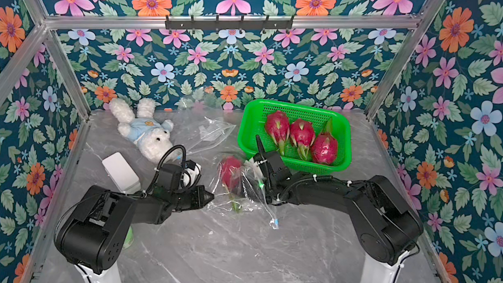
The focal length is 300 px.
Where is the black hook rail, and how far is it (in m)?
(192, 24), 0.927 m
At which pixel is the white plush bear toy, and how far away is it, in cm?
(141, 126), 105.4 cm
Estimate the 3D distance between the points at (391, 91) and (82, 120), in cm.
123.8
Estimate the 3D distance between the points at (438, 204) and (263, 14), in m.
0.796
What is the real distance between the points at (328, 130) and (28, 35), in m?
1.015
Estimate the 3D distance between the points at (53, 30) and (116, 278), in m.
0.795
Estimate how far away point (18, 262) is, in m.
0.866
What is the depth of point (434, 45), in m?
0.922
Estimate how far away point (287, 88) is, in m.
1.175
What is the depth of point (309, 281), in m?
0.822
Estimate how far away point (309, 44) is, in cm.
103.1
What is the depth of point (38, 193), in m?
0.957
